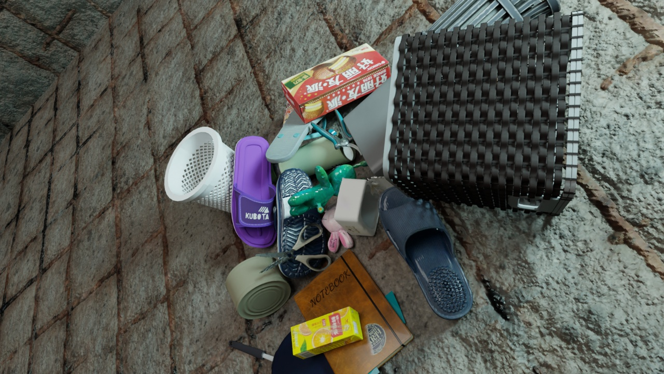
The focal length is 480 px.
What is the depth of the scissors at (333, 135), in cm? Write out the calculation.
Edge pixels: (335, 109), (359, 152)
Real span parallel to the image plane ≈ 10.8 cm
Span in the image = √((359 - 335)² + (152 - 109)²) = 49 px
Depth = focal length × real span / span in the image = 480 × 10.8 / 49 = 105.8 cm
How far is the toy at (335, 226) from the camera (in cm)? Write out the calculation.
Edge pixels: (328, 209), (348, 248)
Real span parallel to the image plane ≈ 9.6 cm
Span in the image = √((348 - 328)² + (248 - 209)²) = 44 px
Depth = focal length × real span / span in the image = 480 × 9.6 / 44 = 104.7 cm
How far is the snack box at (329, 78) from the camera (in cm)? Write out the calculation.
Edge pixels: (289, 105), (385, 58)
Real span parallel to the image plane ≈ 25.3 cm
Span in the image = √((385 - 289)² + (105 - 58)²) = 107 px
Depth = focal length × real span / span in the image = 480 × 25.3 / 107 = 113.5 cm
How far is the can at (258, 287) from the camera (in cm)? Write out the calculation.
Edge pixels: (241, 262), (272, 314)
Real span parallel to the image plane ≈ 13.2 cm
Span in the image = √((272 - 241)² + (314 - 262)²) = 61 px
Depth = focal length × real span / span in the image = 480 × 13.2 / 61 = 103.9 cm
